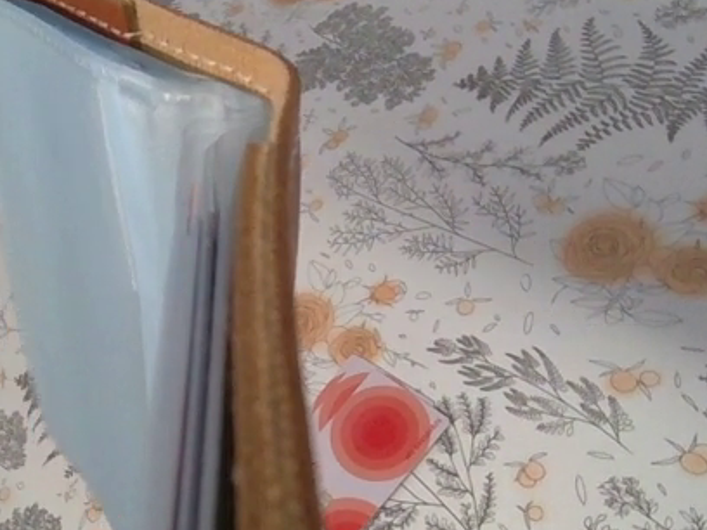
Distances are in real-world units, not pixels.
[request] Between the spot at pixel 186,212 and the spot at pixel 338,499, how far is it?
[reply] A string stretched from the spot at pixel 338,499 to the spot at pixel 186,212 would measure 32.7 centimetres.
[request] Between the spot at pixel 539,492 and the spot at pixel 94,26, how far is it?
[reply] A string stretched from the spot at pixel 94,26 to the spot at pixel 539,492 would measure 32.1 centimetres.
[request] Between the spot at pixel 357,77 and the spot at pixel 503,123, how far is it?
[reply] A string stretched from the spot at pixel 503,123 to the spot at pixel 357,77 would measure 12.1 centimetres.
[request] Camera-to-spot at pixel 338,499 range?
[reply] Seen from the camera, the spot at pixel 338,499 lies at a depth of 38.5 centimetres.
[request] Estimate the distance between the camera and the spot at pixel 539,492.
[reply] The photo places the spot at pixel 539,492 at a depth of 36.1 centimetres.
[request] Which is farther from the spot the photo was taken from, the spot at pixel 94,26 or the spot at pixel 548,52?
[reply] For the spot at pixel 94,26 versus the spot at pixel 548,52, the deeper object is the spot at pixel 548,52.
[request] Estimate how far from the lens the spot at pixel 357,77 is.
[reply] Measured from the camera, the spot at pixel 357,77 is 55.9 centimetres away.
